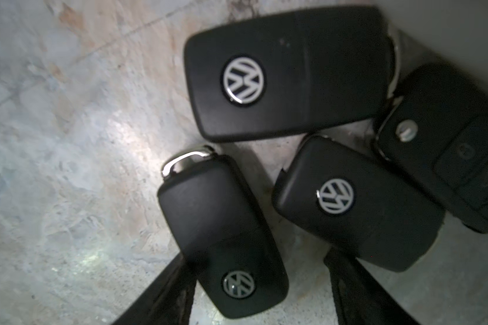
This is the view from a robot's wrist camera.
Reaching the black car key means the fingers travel 0.5 in to the left, 1.3 in up and 0.2 in back.
